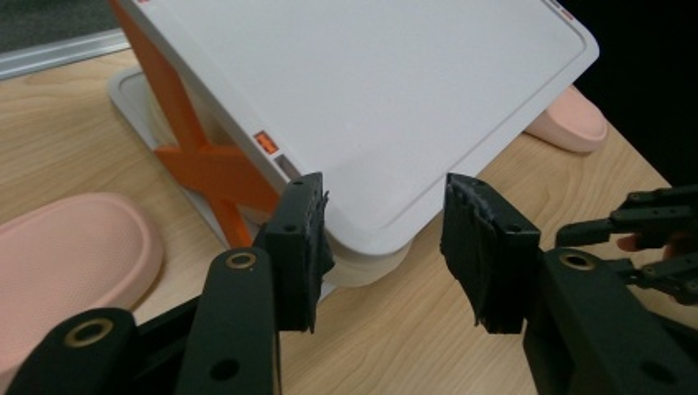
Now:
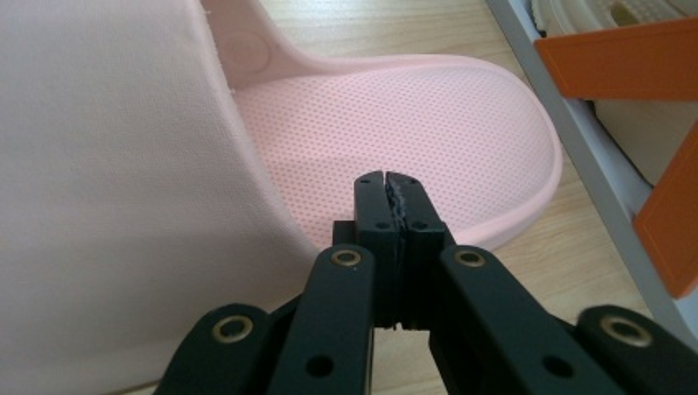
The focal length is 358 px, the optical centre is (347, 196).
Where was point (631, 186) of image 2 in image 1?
hidden
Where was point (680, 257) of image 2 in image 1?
hidden
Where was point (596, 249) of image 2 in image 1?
hidden
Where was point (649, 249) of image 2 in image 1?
hidden
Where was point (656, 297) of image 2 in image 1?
hidden
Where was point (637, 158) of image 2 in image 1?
hidden
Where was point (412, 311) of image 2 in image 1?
on the gripper
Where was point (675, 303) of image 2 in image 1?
hidden
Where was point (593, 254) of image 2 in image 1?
hidden
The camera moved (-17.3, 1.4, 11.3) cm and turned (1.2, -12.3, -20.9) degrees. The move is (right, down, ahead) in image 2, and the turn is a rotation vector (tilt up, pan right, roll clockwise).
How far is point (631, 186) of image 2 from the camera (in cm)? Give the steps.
Same point in image 1: hidden, so can't triangulate
Depth ~ 17.7 cm
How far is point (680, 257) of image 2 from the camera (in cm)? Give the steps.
Same point in image 1: hidden, so can't triangulate
Depth ~ 15.3 cm
